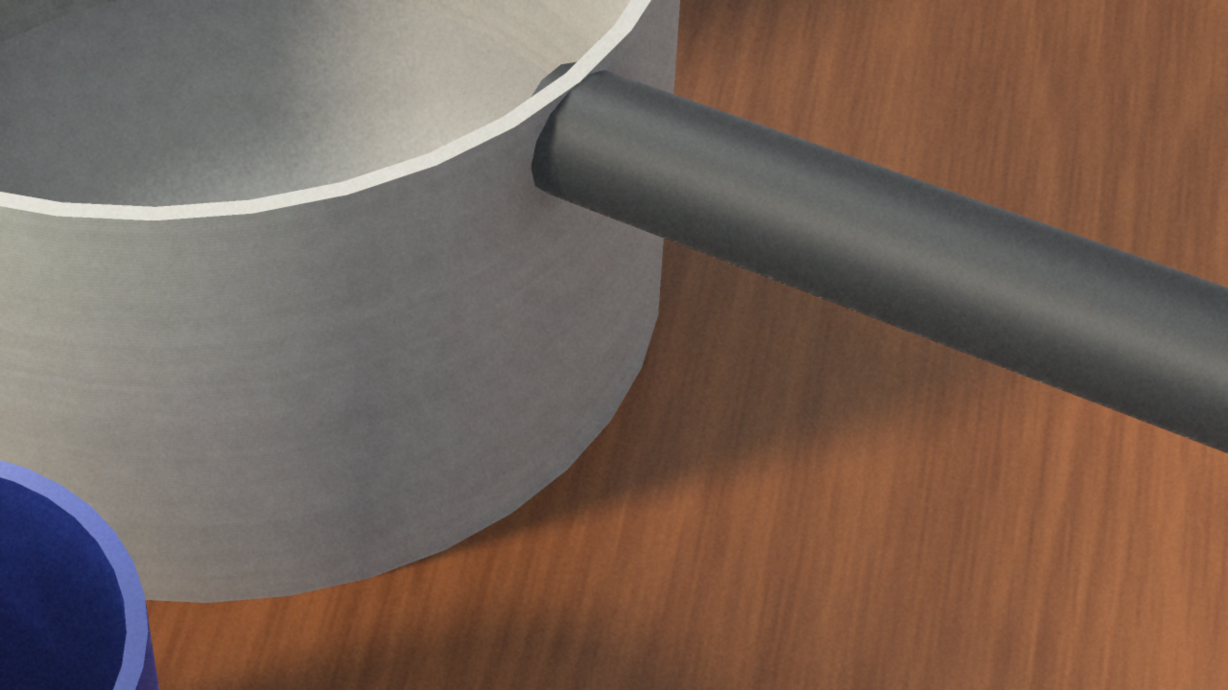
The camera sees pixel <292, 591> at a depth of 54.6 centimetres.
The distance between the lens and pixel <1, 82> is 63.1 centimetres.
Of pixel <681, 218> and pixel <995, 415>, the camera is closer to pixel <681, 218>.
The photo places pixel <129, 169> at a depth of 61.4 centimetres.
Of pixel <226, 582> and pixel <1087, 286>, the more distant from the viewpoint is pixel <226, 582>.
